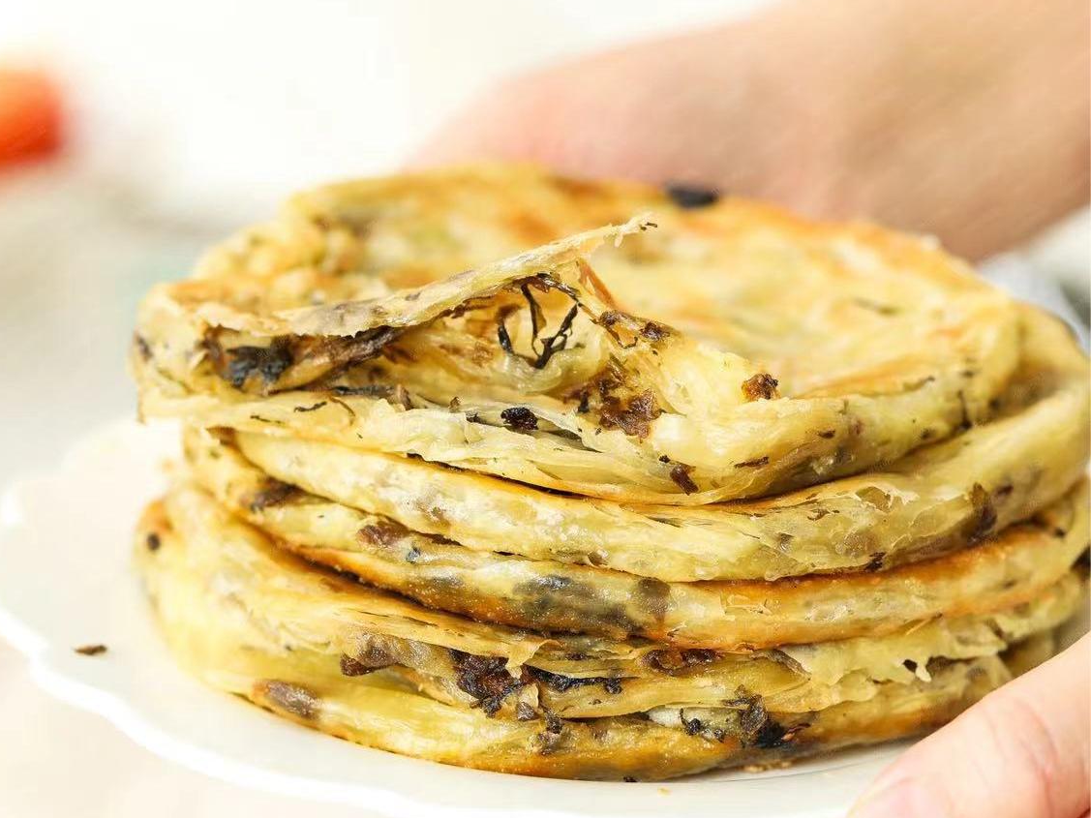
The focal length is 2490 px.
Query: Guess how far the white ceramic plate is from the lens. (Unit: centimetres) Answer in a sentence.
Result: The white ceramic plate has a depth from the camera of 33.7 centimeters.
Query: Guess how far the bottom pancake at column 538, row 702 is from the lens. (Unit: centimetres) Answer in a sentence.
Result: The bottom pancake at column 538, row 702 has a depth from the camera of 34.0 centimeters.
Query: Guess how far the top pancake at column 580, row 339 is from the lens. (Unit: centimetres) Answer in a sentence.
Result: The top pancake at column 580, row 339 has a depth from the camera of 34.4 centimeters.
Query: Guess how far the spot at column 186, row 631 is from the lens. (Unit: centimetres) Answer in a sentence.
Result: The spot at column 186, row 631 has a depth from the camera of 36.3 centimeters.
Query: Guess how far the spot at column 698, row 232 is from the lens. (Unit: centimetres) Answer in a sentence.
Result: The spot at column 698, row 232 has a depth from the camera of 43.3 centimeters.
